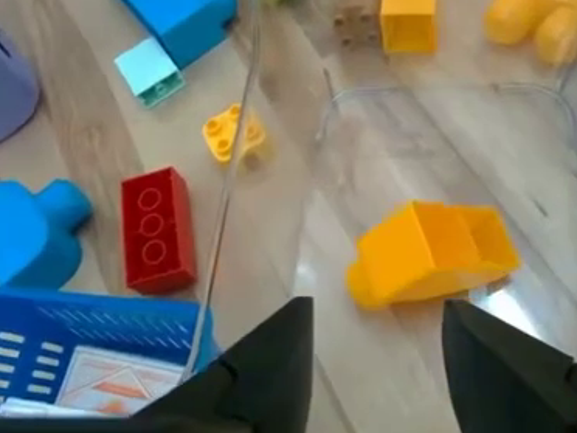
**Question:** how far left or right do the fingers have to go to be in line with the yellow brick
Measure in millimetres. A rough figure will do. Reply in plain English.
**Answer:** The horizontal offset in the image from the tool tip to the yellow brick is 30 mm to the right.

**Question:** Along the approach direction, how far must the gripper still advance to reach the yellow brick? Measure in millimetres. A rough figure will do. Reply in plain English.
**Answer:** Only counting the approach direction, the yellow brick is forward of the fingertip plane by 94 mm.

